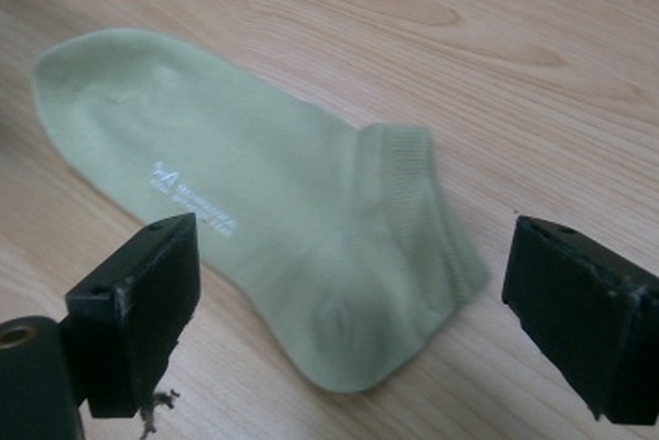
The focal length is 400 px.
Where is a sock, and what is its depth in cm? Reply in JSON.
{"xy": [334, 235], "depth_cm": 15.9}
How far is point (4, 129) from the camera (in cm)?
19.2
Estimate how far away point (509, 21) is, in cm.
18.6
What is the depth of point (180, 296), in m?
0.086
